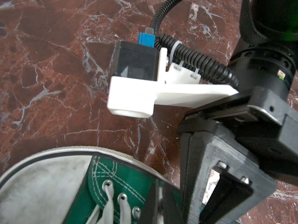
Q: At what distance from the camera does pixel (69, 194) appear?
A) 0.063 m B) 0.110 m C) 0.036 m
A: B)
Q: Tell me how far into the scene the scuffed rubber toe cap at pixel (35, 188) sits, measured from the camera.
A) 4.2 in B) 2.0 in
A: A)
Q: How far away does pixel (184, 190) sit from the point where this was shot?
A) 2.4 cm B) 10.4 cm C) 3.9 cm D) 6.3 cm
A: B)
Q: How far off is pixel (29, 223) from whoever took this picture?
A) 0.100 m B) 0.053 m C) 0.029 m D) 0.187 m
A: A)
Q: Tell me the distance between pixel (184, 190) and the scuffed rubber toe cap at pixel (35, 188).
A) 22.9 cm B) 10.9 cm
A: B)
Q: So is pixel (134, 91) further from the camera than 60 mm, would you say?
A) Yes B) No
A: A)
